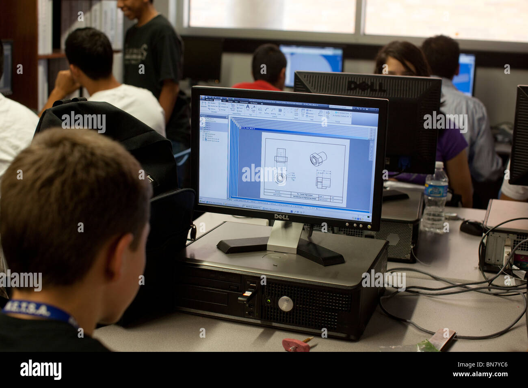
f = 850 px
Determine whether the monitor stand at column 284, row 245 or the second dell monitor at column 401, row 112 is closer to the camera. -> monitor stand
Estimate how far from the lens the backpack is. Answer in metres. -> 1.95
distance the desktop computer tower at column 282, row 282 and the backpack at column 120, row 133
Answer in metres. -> 0.51
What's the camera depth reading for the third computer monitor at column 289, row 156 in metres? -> 1.94
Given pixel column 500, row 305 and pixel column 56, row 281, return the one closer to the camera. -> pixel column 56, row 281
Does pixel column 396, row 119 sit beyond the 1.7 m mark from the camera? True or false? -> true
